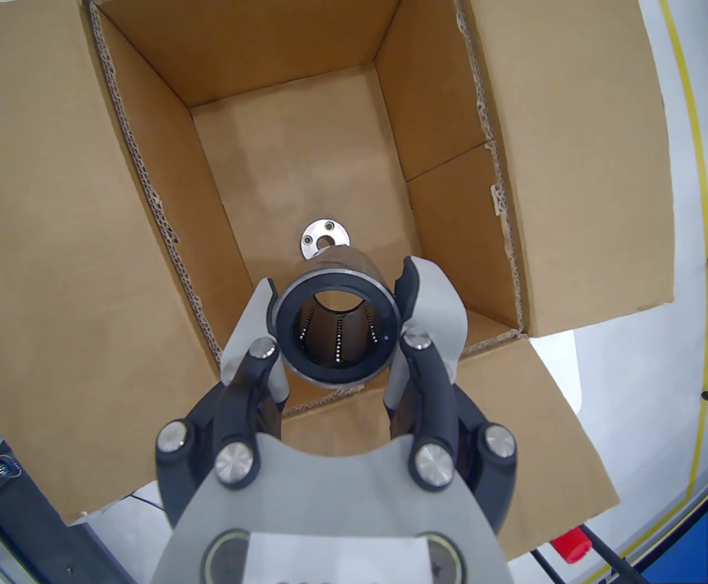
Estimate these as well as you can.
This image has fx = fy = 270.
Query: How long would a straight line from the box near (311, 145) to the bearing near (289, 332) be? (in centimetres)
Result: around 26.6 cm
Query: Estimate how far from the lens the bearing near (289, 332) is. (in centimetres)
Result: around 10.4 cm
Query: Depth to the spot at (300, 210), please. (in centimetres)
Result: around 31.1 cm
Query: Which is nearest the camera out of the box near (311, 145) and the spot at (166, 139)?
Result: the spot at (166, 139)
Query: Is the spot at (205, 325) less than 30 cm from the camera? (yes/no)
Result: yes
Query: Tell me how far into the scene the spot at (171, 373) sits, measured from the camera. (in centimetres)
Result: around 16.6 cm
